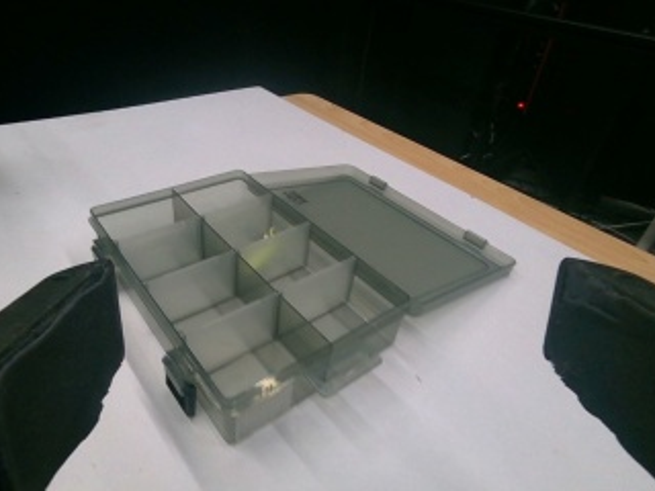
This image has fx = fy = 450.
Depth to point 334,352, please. Depth: 24.0 centimetres.
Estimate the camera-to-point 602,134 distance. Roughly 165.0 centimetres.
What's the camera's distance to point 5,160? About 43.1 centimetres from the camera.
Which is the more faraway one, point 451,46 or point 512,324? Point 451,46 is more distant.
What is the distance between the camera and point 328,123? About 65.6 centimetres.
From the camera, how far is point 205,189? It's 36.3 centimetres away.
